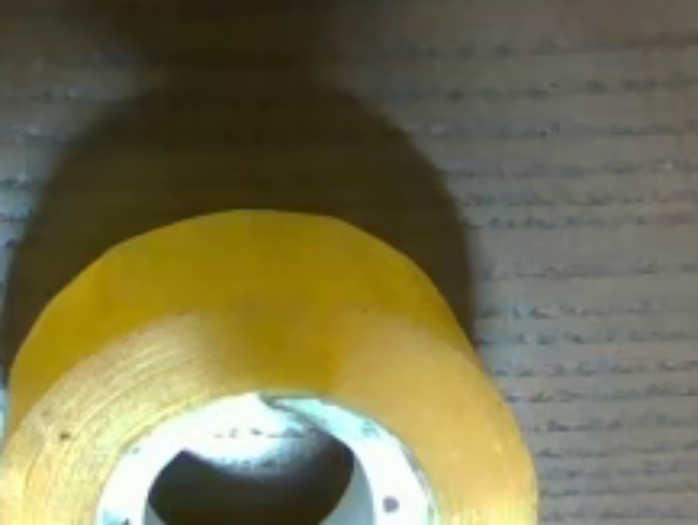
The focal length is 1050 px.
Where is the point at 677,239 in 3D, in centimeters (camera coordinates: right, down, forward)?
(3.3, -0.3, 11.8)

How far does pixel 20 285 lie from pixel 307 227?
0.098ft

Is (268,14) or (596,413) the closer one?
(268,14)

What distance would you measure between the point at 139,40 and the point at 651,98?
51 millimetres

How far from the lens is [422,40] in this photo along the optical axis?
0.10 meters

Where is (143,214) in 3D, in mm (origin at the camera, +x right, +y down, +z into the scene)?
(-21, -5, 103)

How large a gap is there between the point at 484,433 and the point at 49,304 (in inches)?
1.71

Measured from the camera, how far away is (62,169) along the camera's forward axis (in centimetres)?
9.9

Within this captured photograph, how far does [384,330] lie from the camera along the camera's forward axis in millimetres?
93

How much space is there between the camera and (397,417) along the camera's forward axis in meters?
0.10

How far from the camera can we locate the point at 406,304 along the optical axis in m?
0.10

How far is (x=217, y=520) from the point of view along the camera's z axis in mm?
121

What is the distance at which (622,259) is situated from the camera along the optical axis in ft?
0.39

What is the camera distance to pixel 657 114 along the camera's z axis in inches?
4.37

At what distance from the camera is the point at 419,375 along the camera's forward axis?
0.311ft

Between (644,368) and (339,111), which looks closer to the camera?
(339,111)

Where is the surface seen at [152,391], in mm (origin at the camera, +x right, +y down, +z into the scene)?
(-17, 11, 91)

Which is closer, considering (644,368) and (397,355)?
(397,355)

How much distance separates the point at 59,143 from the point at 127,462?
3.1cm

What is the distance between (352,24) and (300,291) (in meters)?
0.03
